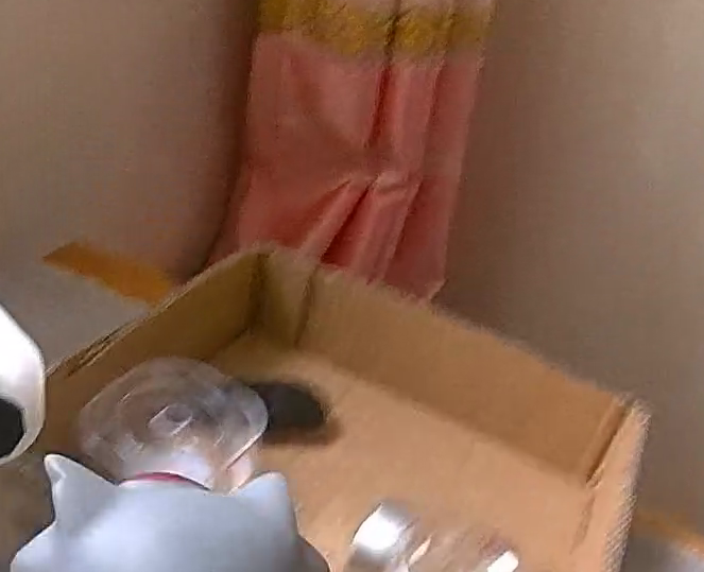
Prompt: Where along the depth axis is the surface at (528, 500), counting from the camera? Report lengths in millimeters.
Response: Approximately 435 millimeters.

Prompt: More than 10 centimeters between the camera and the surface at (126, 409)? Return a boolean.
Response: True

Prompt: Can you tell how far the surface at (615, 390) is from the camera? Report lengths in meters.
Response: Approximately 1.118 meters.

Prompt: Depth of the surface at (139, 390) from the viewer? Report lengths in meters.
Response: Approximately 0.360 meters.

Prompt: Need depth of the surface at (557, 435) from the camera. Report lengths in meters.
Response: Approximately 0.458 meters.

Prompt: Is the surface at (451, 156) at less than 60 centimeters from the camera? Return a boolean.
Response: False

